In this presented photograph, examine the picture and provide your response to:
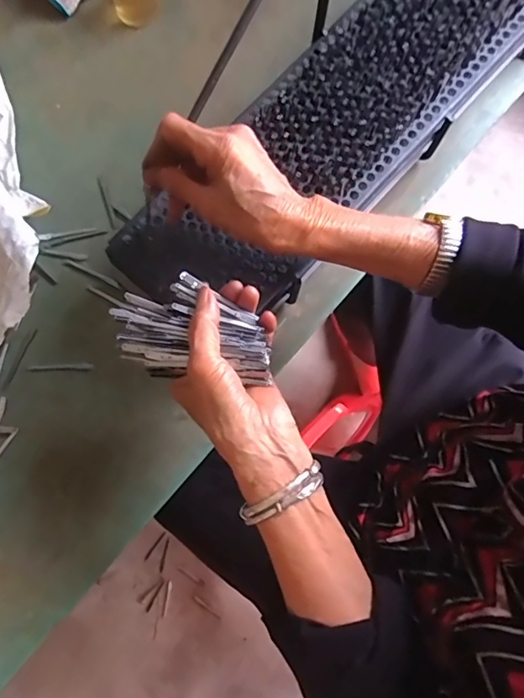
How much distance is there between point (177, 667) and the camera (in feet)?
3.059

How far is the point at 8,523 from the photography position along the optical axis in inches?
17.18

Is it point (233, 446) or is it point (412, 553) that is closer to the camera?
point (233, 446)

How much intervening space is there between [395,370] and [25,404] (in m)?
0.391

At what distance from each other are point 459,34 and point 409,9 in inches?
2.07

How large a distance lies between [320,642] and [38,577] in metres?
0.269

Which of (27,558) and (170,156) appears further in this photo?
(27,558)

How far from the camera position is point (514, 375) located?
1.696 feet

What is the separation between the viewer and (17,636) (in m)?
0.408

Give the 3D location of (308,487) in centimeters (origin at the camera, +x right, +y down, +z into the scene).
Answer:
(2.8, 9.1, 32.0)

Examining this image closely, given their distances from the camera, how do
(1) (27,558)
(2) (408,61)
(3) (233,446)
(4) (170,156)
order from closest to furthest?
(3) (233,446)
(4) (170,156)
(1) (27,558)
(2) (408,61)

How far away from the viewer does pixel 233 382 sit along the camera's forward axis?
1.075 feet

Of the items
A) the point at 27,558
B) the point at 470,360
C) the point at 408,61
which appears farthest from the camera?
the point at 470,360

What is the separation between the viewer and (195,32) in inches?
23.03

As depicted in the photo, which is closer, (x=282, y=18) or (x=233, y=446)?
(x=233, y=446)

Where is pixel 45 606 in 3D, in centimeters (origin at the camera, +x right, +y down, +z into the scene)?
(-19.6, 23.3, 41.6)

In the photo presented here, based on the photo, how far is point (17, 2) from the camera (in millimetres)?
580

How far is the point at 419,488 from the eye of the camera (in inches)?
16.27

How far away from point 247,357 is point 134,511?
0.654 ft

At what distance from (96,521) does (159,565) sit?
0.639 m

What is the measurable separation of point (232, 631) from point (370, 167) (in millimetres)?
920

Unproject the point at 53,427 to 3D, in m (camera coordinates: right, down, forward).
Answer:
(-0.203, 0.077, 0.452)

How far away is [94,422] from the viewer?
45.7 cm
